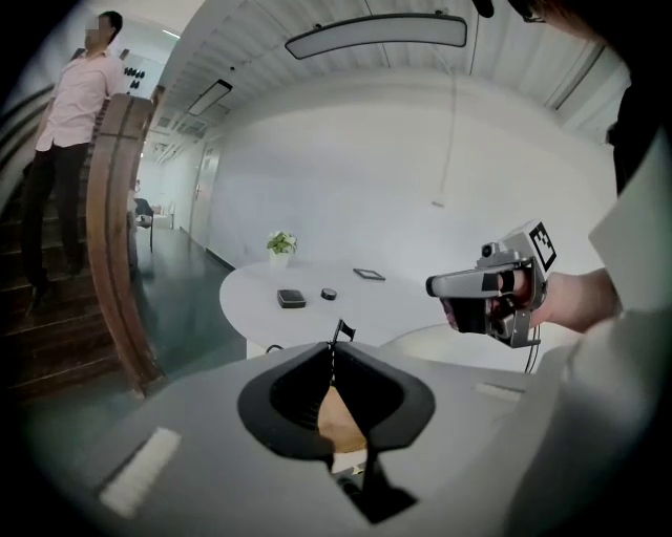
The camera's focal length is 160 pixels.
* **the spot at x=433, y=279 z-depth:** 16 centimetres
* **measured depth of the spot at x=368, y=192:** 111 centimetres
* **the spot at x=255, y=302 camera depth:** 36 centimetres
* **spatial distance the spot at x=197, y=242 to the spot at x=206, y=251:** 46 centimetres
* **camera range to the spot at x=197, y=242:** 255 centimetres
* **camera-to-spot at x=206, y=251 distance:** 240 centimetres
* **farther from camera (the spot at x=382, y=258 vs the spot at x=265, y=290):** the spot at x=382, y=258
